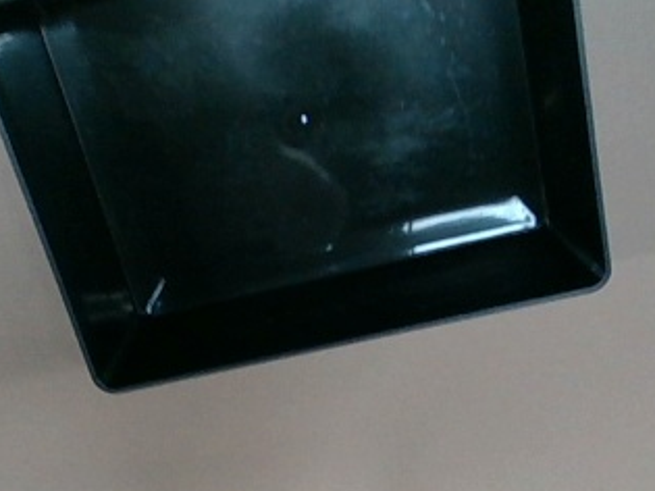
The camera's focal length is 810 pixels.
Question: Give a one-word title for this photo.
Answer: Tray

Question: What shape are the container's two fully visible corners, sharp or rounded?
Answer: The container's visible outer corners are slightly rounded.

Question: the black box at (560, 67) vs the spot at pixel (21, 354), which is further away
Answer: the spot at pixel (21, 354)

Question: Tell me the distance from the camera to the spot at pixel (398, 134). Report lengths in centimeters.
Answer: 55.2 centimeters

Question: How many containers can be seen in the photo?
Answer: Just one

